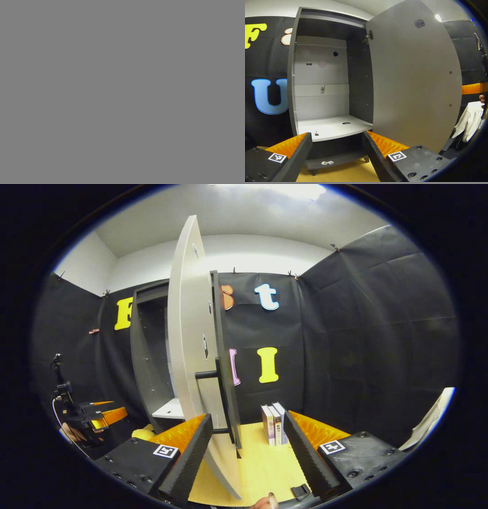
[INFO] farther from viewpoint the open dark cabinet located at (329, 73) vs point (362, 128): the open dark cabinet located at (329, 73)
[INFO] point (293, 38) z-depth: 24.9 cm
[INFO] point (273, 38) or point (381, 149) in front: point (381, 149)
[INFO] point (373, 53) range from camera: 46.9 cm
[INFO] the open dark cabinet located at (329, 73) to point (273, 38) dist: 64.6 cm
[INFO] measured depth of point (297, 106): 50.2 cm
